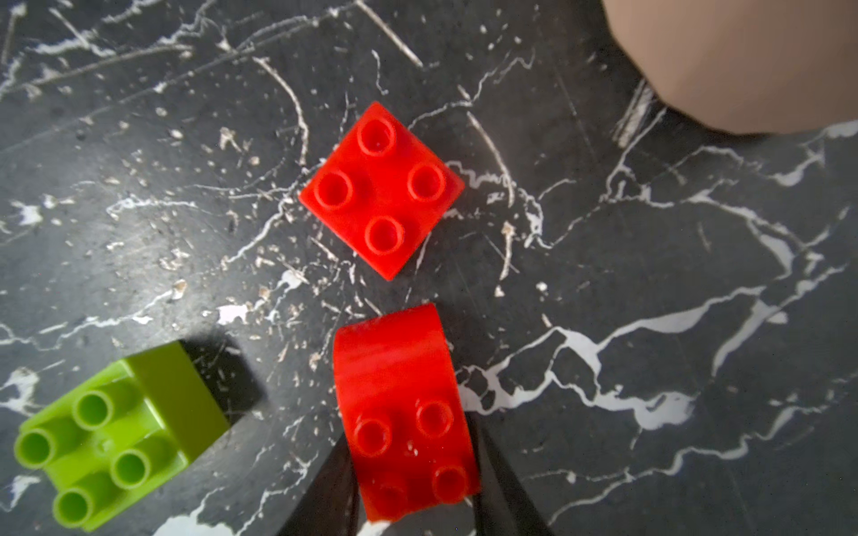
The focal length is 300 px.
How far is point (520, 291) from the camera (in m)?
0.100
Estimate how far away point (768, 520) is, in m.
0.105
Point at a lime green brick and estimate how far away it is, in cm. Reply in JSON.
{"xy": [135, 423], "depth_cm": 7.8}
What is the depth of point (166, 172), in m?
0.095
